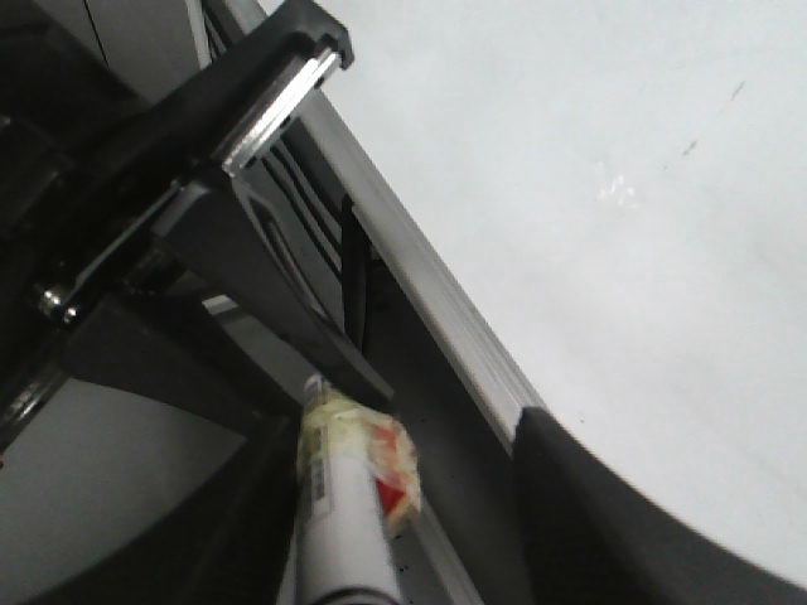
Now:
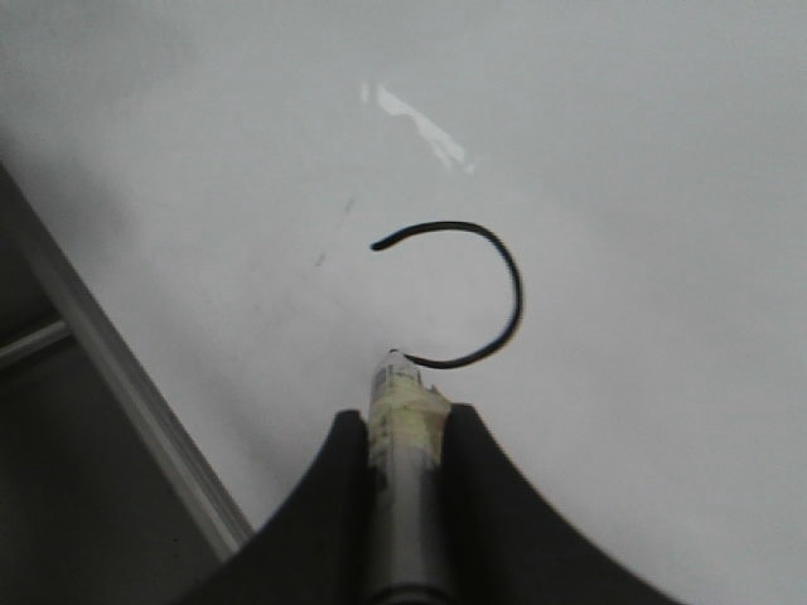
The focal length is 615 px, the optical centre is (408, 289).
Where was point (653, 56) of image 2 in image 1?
out of view
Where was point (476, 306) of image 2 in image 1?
out of view
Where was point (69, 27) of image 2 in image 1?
out of view
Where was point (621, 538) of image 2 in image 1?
out of view
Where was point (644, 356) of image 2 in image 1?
out of view
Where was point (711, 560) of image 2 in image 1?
out of view
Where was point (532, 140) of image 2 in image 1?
out of view
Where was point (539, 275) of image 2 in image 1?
out of view
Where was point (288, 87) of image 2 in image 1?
out of view
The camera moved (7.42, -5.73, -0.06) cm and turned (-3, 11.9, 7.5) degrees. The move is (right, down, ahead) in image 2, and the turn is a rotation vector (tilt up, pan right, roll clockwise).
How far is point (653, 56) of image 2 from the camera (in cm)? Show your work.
Match in image 1: out of view, so can't triangulate
Depth ~ 16.8 cm
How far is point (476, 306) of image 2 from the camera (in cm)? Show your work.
Match in image 1: out of view, so can't triangulate
Depth ~ 19.2 cm
